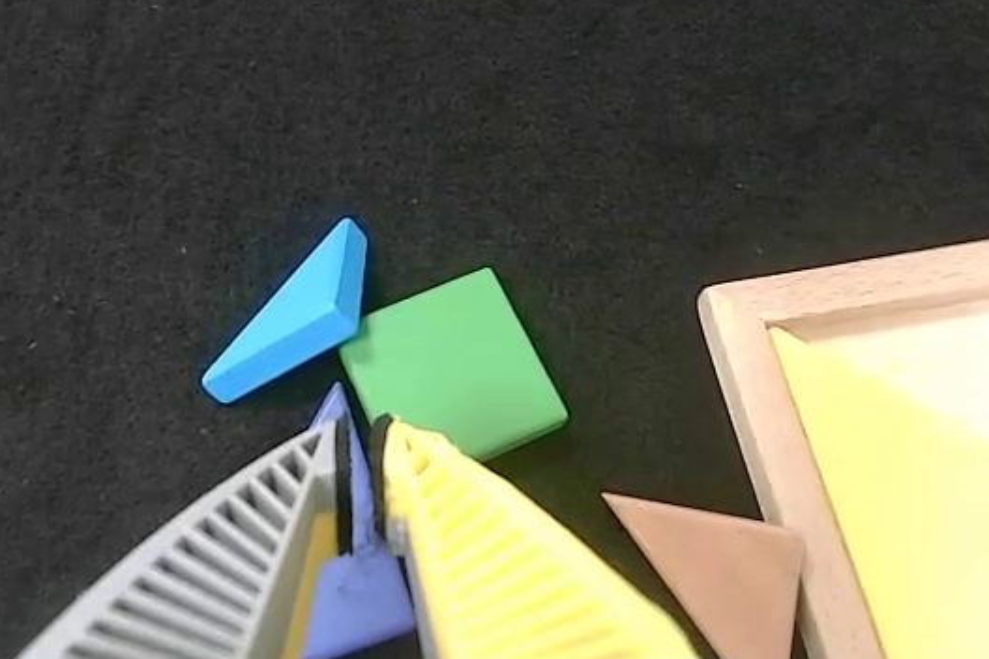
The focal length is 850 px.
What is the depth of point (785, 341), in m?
0.18
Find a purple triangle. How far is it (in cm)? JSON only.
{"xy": [354, 603], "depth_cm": 14.9}
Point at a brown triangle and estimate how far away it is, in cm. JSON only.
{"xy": [720, 581], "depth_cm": 15.5}
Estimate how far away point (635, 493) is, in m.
0.17
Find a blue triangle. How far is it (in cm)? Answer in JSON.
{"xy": [293, 326], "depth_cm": 16.4}
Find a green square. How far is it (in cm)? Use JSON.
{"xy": [454, 364], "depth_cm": 16.7}
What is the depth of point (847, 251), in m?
0.19
